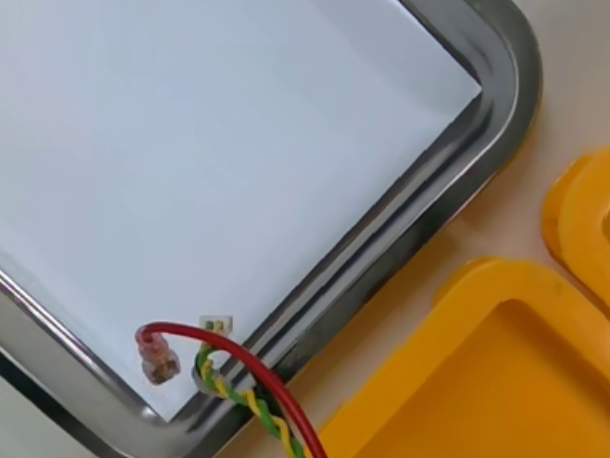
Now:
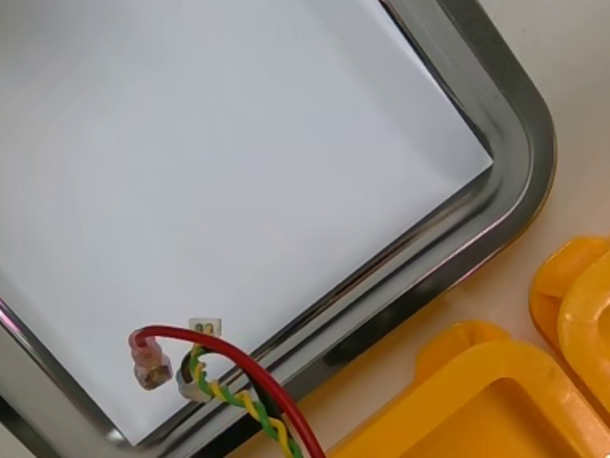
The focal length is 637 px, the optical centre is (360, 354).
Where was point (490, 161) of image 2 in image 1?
[479, 88]
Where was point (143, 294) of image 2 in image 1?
[158, 272]
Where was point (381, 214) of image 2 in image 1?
[376, 160]
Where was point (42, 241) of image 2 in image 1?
[58, 233]
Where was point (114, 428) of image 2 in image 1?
[147, 405]
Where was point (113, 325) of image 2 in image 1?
[133, 306]
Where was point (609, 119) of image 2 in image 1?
[599, 27]
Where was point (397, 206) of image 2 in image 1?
[391, 149]
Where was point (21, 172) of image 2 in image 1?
[31, 169]
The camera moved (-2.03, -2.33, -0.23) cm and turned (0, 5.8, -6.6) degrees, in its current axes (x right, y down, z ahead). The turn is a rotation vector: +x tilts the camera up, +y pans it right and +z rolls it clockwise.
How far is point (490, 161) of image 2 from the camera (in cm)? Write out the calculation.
Same point in image 1: (479, 88)
Lens distortion: small
With the camera's turn undone = (479, 88) rotated by (0, -5.8, 6.6) degrees = (443, 104)
Disparity in y = 104 - 161 = -57 px
Pixels from centre = 104 - 354 = -250 px
Depth = (focal length × move down - pixels from centre × move ahead) / disparity = (637 × (-2.33) - (-250) × (-0.23)) / (-57) = (-1484.21 - 57.5) / (-57) = -1541.71 / (-57) = 27.0 cm
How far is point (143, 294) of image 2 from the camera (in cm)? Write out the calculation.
Same point in image 1: (158, 272)
Lens distortion: small
With the camera's turn undone = (158, 272) rotated by (0, -5.8, 6.6) degrees = (96, 242)
Disparity in y = 242 - 294 = -52 px
Pixels from centre = 242 - 354 = -112 px
Depth = (focal length × move down - pixels from centre × move ahead) / disparity = (637 × (-2.33) - (-112) × (-0.23)) / (-52) = (-1484.21 - 25.76) / (-52) = -1509.97 / (-52) = 29.0 cm
